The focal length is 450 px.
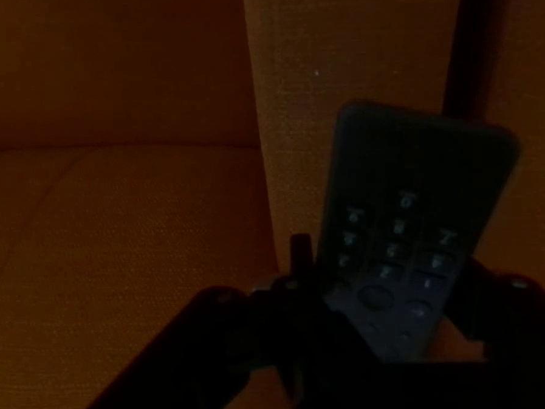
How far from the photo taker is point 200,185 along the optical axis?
38.4 cm

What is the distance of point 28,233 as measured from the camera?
350 mm

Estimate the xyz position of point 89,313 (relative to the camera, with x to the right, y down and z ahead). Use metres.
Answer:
(-0.123, 0.073, 0.304)

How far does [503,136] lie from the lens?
109mm

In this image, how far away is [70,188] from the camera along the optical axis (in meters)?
0.39

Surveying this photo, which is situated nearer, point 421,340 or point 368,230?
point 368,230

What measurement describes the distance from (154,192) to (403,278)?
0.28 m

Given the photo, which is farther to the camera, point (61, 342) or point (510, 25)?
point (61, 342)

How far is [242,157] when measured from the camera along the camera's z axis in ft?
1.36

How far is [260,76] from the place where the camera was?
18.9 cm

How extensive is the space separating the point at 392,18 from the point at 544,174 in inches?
4.14

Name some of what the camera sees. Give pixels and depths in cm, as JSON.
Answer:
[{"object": "black remote control", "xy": [421, 160], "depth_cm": 11.5}]

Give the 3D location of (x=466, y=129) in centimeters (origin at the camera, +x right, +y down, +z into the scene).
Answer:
(4.8, -1.9, 10.9)

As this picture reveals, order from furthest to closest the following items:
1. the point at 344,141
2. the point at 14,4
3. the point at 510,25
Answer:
the point at 14,4, the point at 510,25, the point at 344,141

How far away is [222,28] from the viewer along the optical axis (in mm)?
381

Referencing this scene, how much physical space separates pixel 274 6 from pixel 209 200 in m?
0.22

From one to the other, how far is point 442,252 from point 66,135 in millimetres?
406

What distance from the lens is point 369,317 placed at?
0.494 ft
